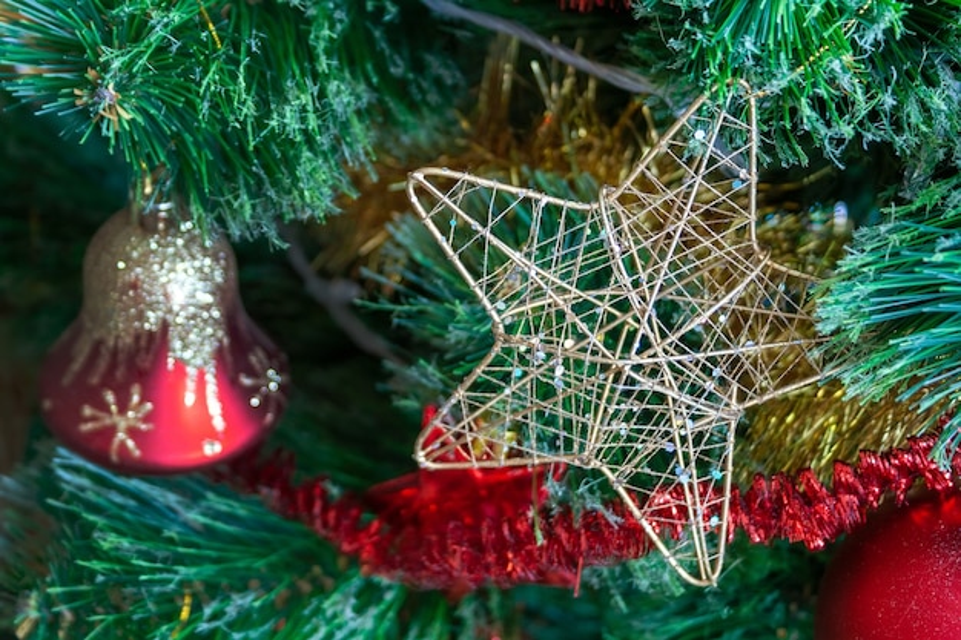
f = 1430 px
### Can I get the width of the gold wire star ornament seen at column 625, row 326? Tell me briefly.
I'd say 98 mm.

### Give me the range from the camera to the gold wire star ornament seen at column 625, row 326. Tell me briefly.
The gold wire star ornament seen at column 625, row 326 sits about 315 mm away.

